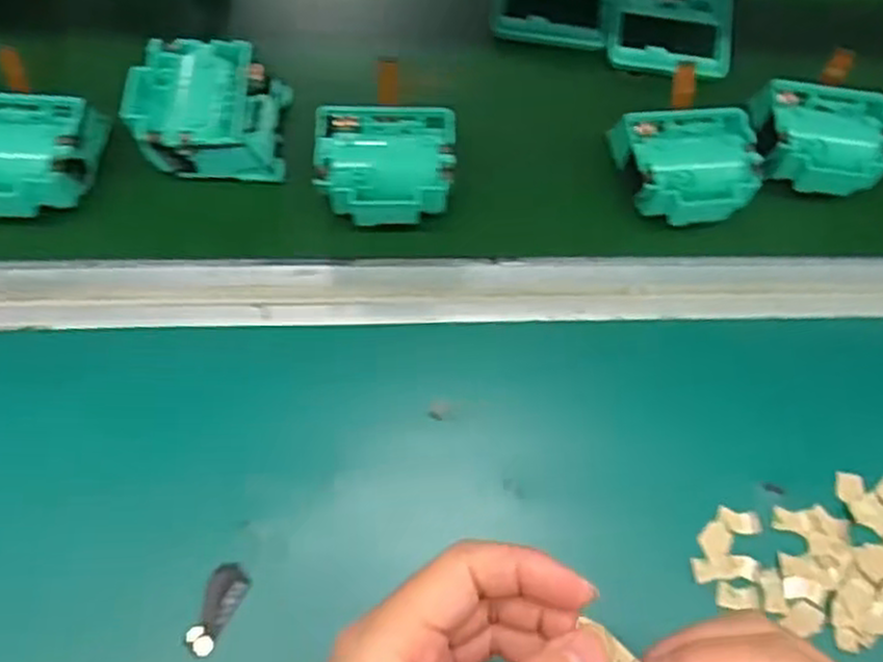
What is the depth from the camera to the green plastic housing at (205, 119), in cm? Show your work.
Opposite edges: (119, 105), (290, 105)
Actual size across the line of sight ≈ 10.0 cm
Apparent size = 290 - 119 = 171 px
Focal length ≈ 780 px
Depth = focal length * actual size / apparent size = 780 * 10.0 / 171 = 45.6 cm
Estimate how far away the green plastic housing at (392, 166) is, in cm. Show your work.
Opposite edges: (312, 162), (456, 162)
Actual size across the line of sight ≈ 8.2 cm
Apparent size = 456 - 312 = 144 px
Depth = focal length * actual size / apparent size = 780 * 8.2 / 144 = 44.4 cm
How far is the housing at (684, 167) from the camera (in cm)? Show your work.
Opposite edges: (612, 160), (762, 160)
Actual size across the line of sight ≈ 8.9 cm
Apparent size = 762 - 612 = 150 px
Depth = focal length * actual size / apparent size = 780 * 8.9 / 150 = 46.3 cm
